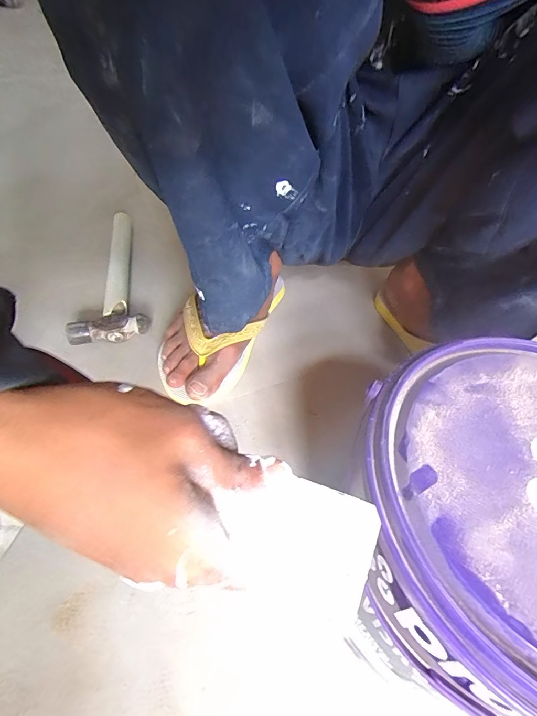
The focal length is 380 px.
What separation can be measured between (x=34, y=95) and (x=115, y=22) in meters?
0.992

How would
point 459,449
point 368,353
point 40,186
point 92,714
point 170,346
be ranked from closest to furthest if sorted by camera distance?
point 459,449, point 92,714, point 170,346, point 368,353, point 40,186

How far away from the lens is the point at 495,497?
0.167 metres

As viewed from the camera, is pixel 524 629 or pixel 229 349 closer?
pixel 524 629

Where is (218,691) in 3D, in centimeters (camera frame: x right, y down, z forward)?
(-3.4, 23.0, 26.0)

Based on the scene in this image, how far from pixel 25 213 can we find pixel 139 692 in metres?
0.732

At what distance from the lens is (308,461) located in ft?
1.205

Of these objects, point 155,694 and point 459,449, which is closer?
point 459,449

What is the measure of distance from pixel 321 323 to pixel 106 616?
1.230 ft

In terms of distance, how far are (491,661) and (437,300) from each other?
0.968ft

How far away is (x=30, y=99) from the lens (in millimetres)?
818

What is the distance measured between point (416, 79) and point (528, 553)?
0.948 feet

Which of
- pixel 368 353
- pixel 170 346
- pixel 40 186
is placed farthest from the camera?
pixel 40 186

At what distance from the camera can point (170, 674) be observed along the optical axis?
10.38 inches

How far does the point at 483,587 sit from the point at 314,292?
0.431 meters

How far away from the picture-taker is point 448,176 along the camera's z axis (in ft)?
0.904

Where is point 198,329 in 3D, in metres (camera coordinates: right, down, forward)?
(-0.076, -0.031, 0.410)

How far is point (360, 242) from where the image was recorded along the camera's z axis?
40.4cm

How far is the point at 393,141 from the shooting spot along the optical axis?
0.298m

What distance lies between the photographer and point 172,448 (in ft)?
0.417

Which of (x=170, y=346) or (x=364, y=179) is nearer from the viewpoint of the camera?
(x=364, y=179)

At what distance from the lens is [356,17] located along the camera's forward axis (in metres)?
0.150

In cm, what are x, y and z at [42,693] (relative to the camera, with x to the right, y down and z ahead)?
(-15.3, 22.7, 25.5)
